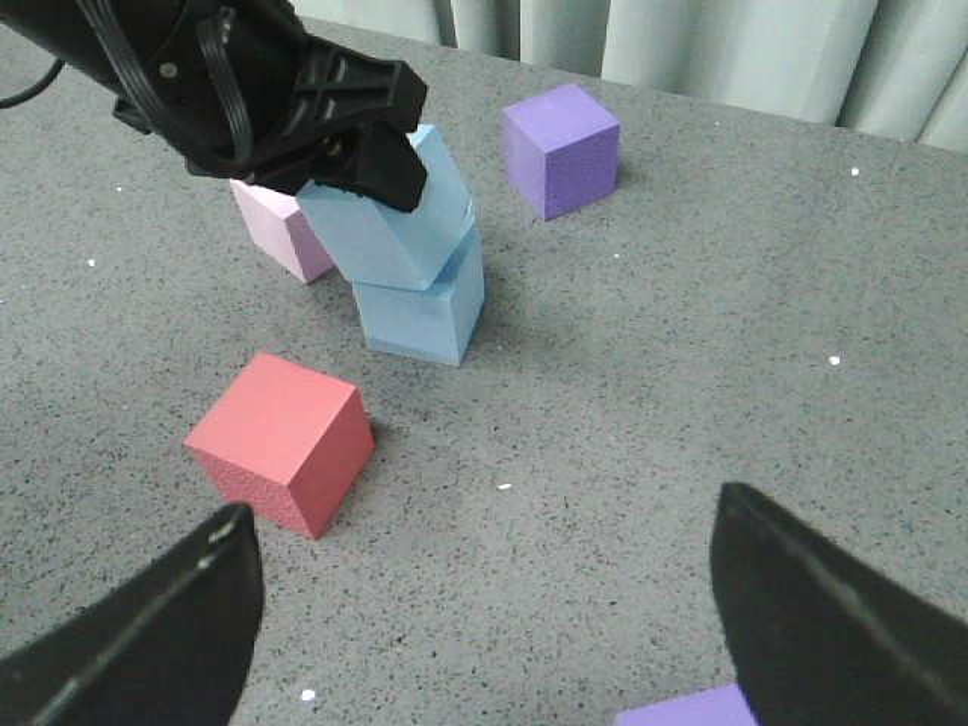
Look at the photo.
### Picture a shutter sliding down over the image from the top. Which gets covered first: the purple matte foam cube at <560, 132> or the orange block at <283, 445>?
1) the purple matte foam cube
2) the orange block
1) the purple matte foam cube

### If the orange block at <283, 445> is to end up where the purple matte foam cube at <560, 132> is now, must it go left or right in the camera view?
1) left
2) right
2) right

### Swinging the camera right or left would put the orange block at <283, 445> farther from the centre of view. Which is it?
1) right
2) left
1) right

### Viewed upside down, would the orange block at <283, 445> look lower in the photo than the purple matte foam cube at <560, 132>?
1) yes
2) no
2) no

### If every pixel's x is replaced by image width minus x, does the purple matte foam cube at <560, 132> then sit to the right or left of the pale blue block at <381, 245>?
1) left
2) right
1) left

